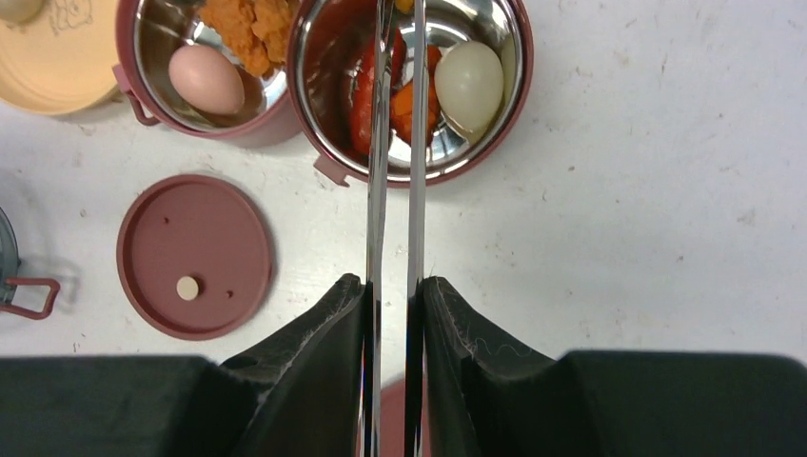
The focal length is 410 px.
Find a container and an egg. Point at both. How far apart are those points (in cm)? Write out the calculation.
Container: at (331, 30), depth ≈ 26.8 cm
Egg: at (206, 78), depth ≈ 31.0 cm
Offset across the image ≈ 10.3 cm
Depth offset = 31.0 − 26.8 = 4.2 cm
Straight-line distance = √(offset across the image² + depth offset²) = √(10.3² + 4.2²) = 11.1 cm
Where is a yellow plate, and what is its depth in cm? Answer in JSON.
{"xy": [57, 49], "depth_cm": 36.8}
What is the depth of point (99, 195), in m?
0.379
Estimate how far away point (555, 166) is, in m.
0.320
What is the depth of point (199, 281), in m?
0.367
